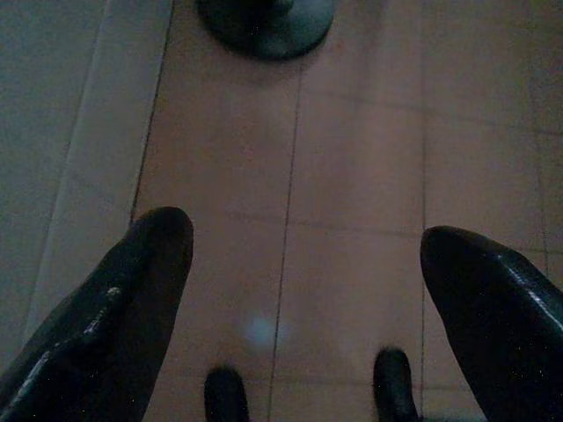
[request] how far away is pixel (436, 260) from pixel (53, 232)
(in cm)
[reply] 42.3 cm
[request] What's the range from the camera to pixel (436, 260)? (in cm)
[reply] 9.3 cm
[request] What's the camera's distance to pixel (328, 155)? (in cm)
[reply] 73.3 cm
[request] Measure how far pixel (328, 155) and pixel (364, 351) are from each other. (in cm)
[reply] 38.7 cm
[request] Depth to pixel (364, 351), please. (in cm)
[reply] 67.3 cm
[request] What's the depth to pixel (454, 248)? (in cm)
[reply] 8.5 cm
